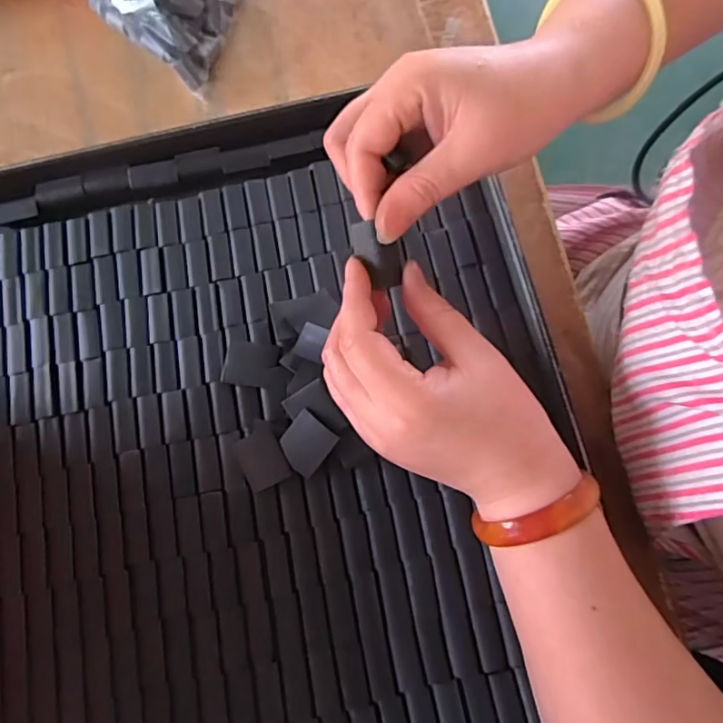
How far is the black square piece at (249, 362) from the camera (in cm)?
33.5
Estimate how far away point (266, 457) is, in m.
0.318
